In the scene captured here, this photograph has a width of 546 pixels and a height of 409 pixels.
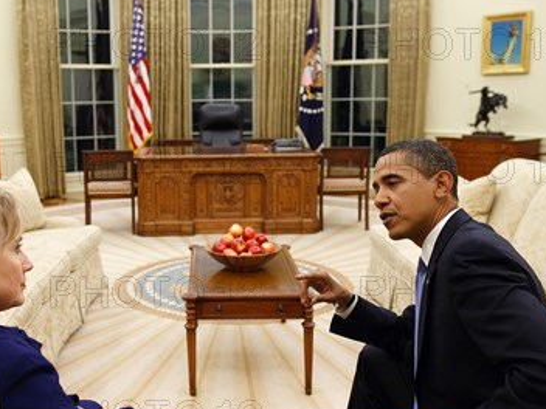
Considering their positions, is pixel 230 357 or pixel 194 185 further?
pixel 194 185

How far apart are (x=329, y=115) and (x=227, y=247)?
6.26 metres

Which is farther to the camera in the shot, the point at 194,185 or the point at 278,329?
the point at 194,185

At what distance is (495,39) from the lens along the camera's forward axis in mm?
8336

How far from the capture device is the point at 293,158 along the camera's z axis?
681 cm

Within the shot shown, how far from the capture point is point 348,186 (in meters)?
7.14

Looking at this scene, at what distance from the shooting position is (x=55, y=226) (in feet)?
15.7

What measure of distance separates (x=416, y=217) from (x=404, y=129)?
7211 millimetres

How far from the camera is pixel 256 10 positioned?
9018 mm

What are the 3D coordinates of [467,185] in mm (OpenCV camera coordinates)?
(1407, -141, 4879)

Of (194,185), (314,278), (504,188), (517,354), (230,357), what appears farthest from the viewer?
(194,185)

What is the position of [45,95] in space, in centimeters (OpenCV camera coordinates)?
(-306, -148, 840)

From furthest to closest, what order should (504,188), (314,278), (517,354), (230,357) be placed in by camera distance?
(504,188)
(230,357)
(314,278)
(517,354)

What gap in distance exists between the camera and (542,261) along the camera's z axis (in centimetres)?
393

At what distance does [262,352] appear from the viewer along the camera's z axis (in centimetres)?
380

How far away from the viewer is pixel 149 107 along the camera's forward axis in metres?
8.03

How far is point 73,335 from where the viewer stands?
156 inches

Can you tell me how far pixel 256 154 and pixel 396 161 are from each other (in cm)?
502

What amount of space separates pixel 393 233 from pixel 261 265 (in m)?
1.91

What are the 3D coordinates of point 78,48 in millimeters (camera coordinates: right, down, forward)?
(-2770, -2224, 8922)

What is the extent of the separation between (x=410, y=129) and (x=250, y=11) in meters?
2.82

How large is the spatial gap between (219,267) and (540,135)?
5740 millimetres
